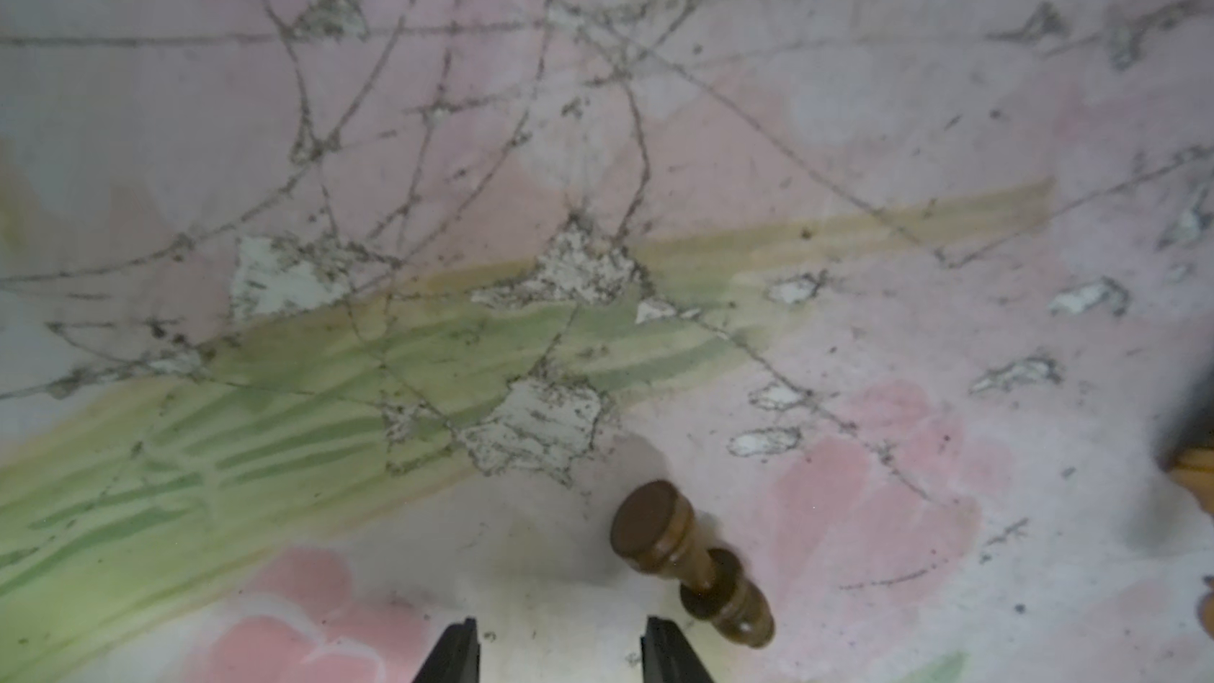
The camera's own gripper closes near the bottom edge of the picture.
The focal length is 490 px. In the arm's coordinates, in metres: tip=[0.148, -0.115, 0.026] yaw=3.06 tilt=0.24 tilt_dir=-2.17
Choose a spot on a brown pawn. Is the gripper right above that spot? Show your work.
Brown pawn: at (654, 537)
Where the gripper would land: (554, 599)
Error right in the image ≈ 0.018 m
Error up in the image ≈ 0.021 m
Image right, in the arm's axes = (cos(yaw), sin(yaw)) = (cos(3.06), sin(3.06)) = (-0.997, 0.082)
Image up, in the arm's axes = (-sin(yaw), cos(yaw)) = (-0.082, -0.997)
Move = error right * image right + error up * image up = 0.018 * (-0.997, 0.082) + 0.021 * (-0.082, -0.997) = (-0.020, -0.019) m
New position = tip + move = (0.148, -0.115) + (-0.020, -0.019) = (0.128, -0.134) m
Distance to move = sqrt((-0.020)^2 + (-0.019)^2) = 0.028 m
Lined up (within 0.02 m)? 0.028 >= 0.02, so no
